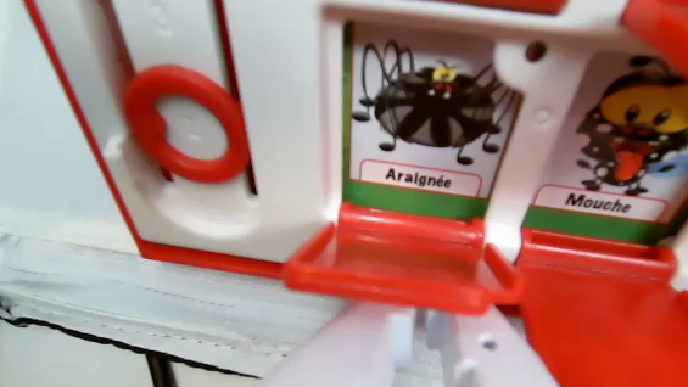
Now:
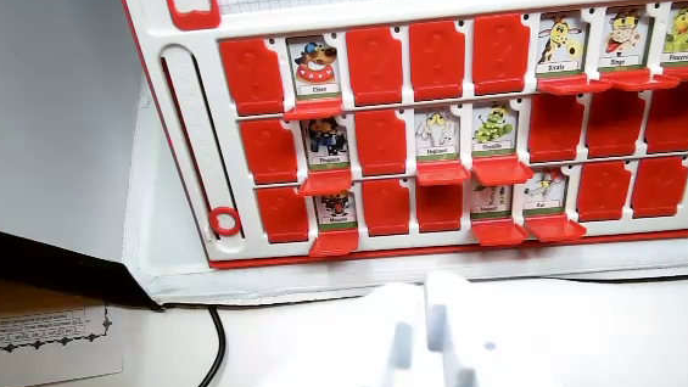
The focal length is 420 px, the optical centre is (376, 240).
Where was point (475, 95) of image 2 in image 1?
out of view
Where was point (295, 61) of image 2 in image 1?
out of view
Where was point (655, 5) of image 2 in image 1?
out of view
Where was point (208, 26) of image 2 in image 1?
out of view
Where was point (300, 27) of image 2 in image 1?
out of view
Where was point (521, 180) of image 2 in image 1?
out of view
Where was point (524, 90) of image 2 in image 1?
out of view
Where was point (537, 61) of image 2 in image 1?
out of view
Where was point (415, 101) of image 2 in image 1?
out of view
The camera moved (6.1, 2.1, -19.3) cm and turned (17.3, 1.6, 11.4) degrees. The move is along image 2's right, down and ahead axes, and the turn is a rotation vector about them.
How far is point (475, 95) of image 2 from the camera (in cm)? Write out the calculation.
In image 1: out of view, so can't triangulate
Estimated depth ≈ 22.6 cm
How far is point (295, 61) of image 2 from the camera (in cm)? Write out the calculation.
In image 1: out of view, so can't triangulate
Estimated depth ≈ 21.9 cm
